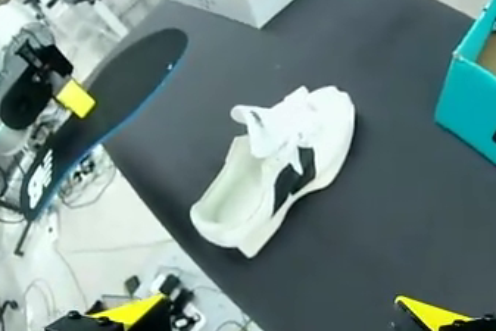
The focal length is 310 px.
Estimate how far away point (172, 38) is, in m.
0.28
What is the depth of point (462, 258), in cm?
38.1
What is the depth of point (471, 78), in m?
0.32
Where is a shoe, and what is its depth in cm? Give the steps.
Position in the image: (292, 150)
Edge pixels: (240, 251), (306, 91)
Span in the image = √((306 − 240)² + (251 − 91)²) = 173 px
True span ≈ 24.0 cm
Distance from the camera = focal length × true span / span in the image = 310 × 24.0 / 173 = 43.0 cm
